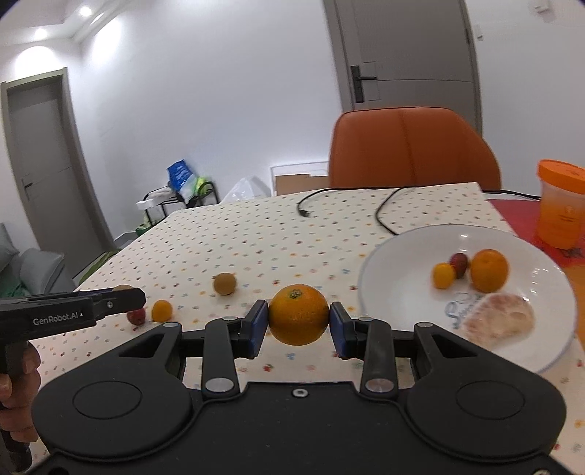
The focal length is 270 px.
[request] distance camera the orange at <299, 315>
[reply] 12.5 centimeters
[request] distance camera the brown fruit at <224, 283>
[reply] 29.8 centimeters
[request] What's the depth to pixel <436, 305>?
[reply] 22.5 centimeters
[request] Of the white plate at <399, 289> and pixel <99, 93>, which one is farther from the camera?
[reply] Pixel <99, 93>
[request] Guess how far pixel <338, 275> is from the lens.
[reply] 30.1 centimeters
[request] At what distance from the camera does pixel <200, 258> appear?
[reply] 39.3 centimeters
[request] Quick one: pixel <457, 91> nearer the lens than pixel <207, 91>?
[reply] Yes
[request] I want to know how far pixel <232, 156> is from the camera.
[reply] 183.6 centimeters
